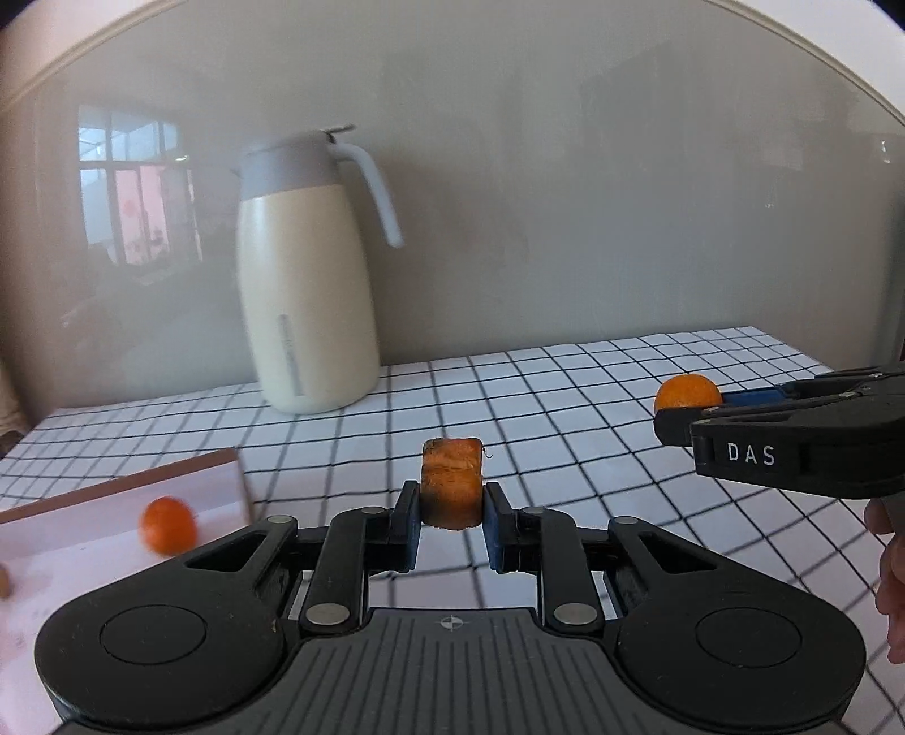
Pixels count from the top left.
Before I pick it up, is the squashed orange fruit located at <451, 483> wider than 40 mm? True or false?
false
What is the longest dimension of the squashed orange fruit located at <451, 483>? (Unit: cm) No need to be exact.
3 cm
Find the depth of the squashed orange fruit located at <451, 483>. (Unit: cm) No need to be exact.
14 cm
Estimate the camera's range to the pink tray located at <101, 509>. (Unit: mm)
226 mm
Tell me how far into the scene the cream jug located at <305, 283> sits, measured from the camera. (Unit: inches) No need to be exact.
14 in
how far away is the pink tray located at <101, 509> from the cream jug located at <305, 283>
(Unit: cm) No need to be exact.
26 cm
